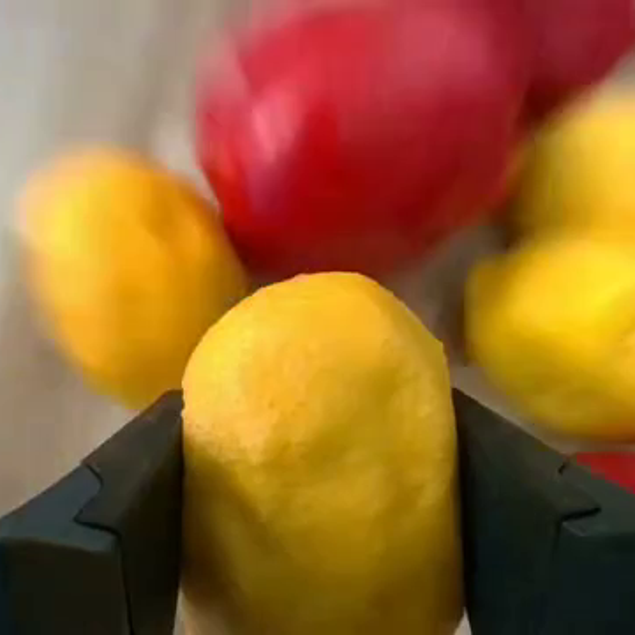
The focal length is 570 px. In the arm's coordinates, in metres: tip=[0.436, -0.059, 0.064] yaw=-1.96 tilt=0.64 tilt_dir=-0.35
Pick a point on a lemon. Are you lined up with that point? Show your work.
Lemon: at (318, 463)
Where the gripper would land if lowered straight down: (309, 421)
Gap right in the image ~ -0.001 m
Gap up in the image ~ -0.009 m
Image right, in the arm's axes = (cos(yaw), sin(yaw)) = (cos(-1.96), sin(-1.96)) = (-0.379, -0.925)
Image up, in the arm's axes = (-sin(yaw), cos(yaw)) = (0.925, -0.379)
Move = gap right * image right + gap up * image up = -0.001 * (-0.379, -0.925) + (-0.009) * (0.925, -0.379) = (-0.008, 0.004) m
Goal = tip + move = (0.436, -0.059) + (-0.008, 0.004) = (0.428, -0.055) m
Length of the move = sqrt((-0.008)**2 + 0.004**2) = 0.009 m
Lined up (within 0.02 m)? 0.009 < 0.02, so yes
